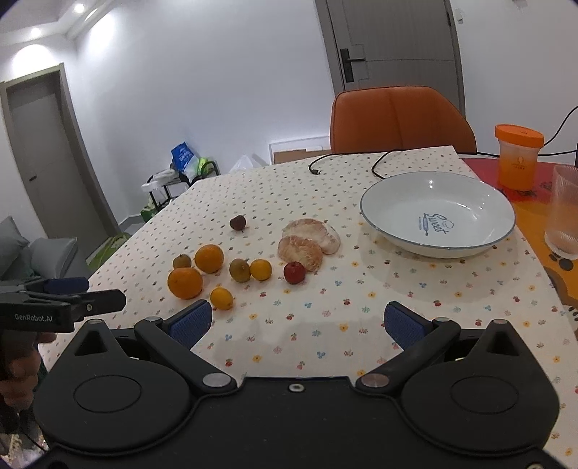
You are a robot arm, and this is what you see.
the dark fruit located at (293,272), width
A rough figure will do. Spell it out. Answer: two centimetres
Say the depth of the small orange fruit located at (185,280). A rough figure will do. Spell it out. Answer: twenty-nine centimetres
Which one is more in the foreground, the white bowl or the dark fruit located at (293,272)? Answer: the dark fruit
